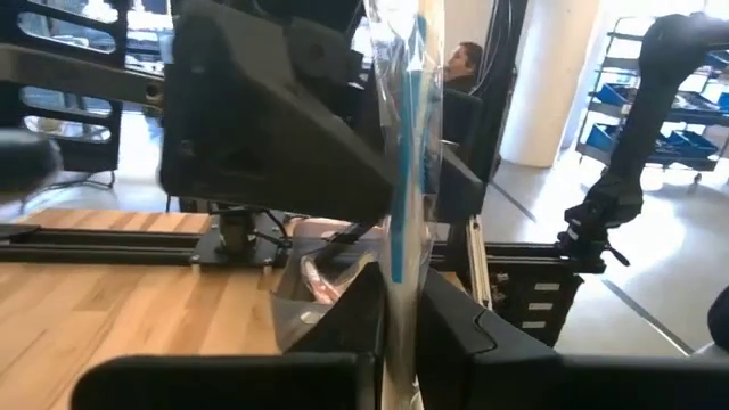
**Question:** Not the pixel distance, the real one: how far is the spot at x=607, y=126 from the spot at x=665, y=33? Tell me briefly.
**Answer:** Between the spot at x=607, y=126 and the spot at x=665, y=33, the distance is 183.0 in.

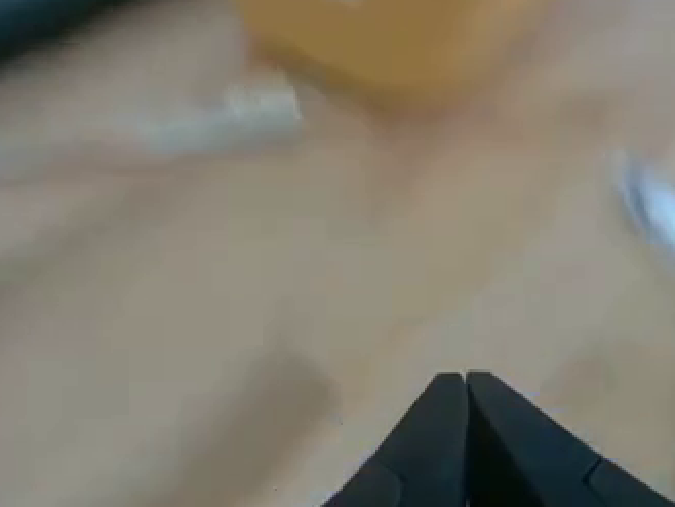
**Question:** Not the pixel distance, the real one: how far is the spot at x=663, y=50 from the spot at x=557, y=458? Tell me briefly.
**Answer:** Between the spot at x=663, y=50 and the spot at x=557, y=458, the distance is 12.3 in.

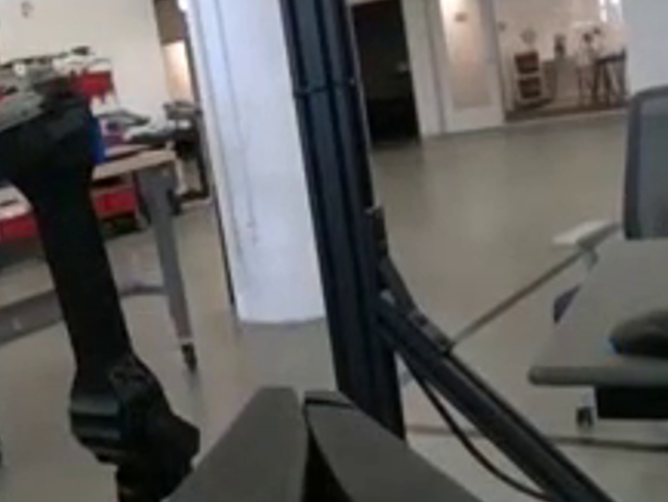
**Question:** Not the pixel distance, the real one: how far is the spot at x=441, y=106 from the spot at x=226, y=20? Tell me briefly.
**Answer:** Between the spot at x=441, y=106 and the spot at x=226, y=20, the distance is 61.1 in.

